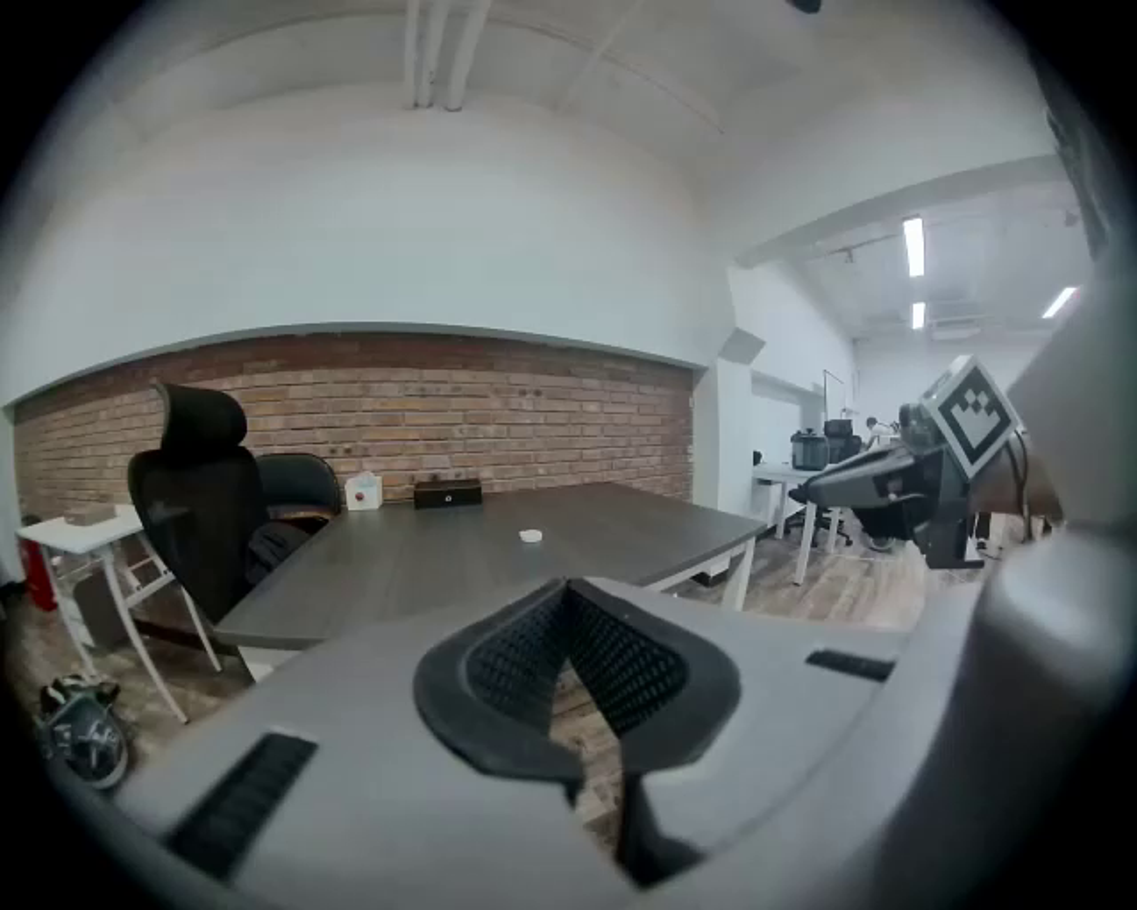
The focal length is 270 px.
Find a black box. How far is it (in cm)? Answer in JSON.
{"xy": [448, 494], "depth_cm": 92.3}
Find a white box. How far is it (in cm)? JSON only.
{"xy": [365, 494], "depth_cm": 83.1}
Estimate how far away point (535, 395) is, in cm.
121.4
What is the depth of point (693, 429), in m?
1.68
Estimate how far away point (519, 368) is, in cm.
117.7
